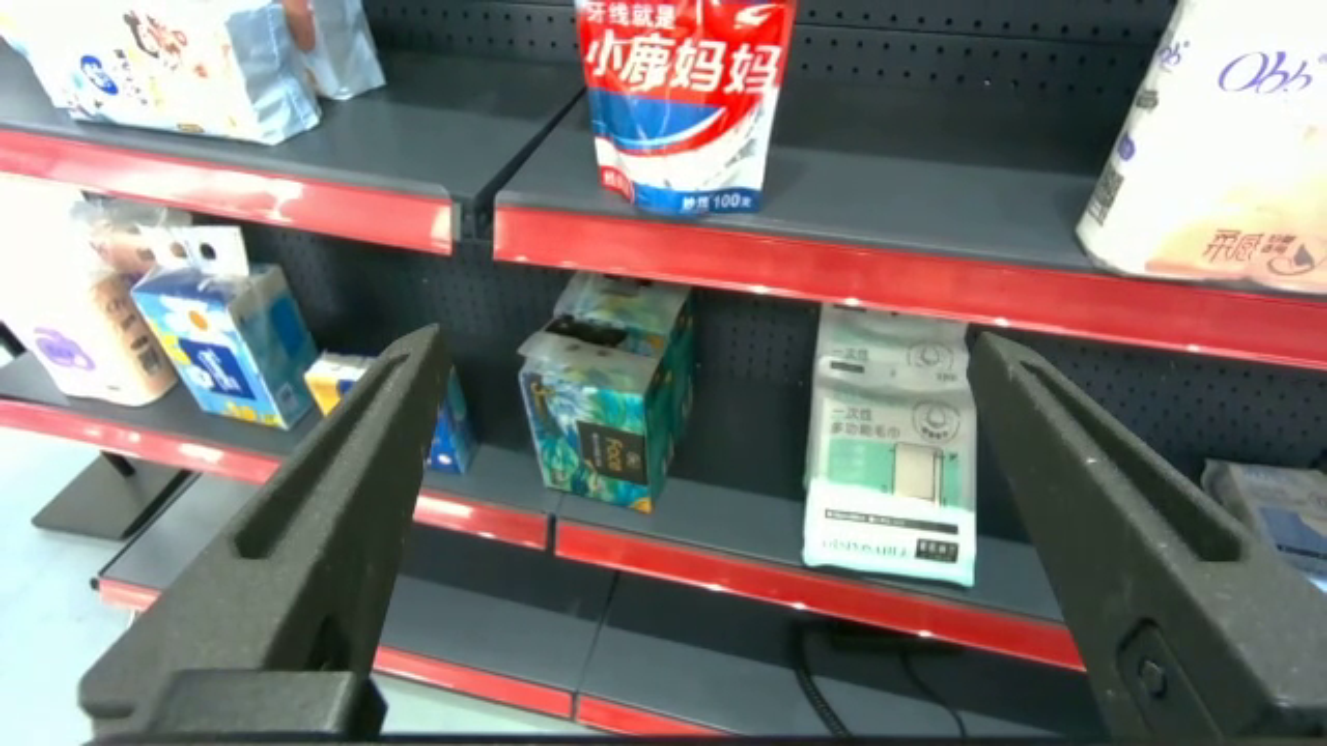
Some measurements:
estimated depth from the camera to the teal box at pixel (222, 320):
69.8 cm
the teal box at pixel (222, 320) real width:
14.5 cm
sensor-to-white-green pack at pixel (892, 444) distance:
70.2 cm
